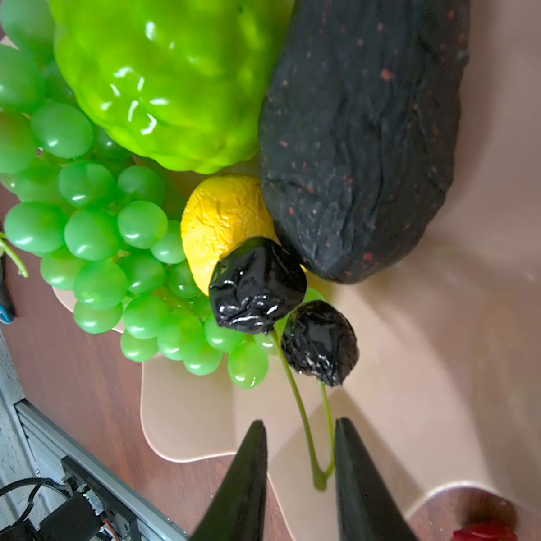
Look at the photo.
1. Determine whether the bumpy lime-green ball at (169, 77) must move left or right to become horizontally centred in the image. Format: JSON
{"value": "right"}
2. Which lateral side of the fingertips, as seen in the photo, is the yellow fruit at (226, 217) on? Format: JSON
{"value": "left"}
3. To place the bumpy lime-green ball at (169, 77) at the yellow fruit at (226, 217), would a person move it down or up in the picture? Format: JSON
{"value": "down"}
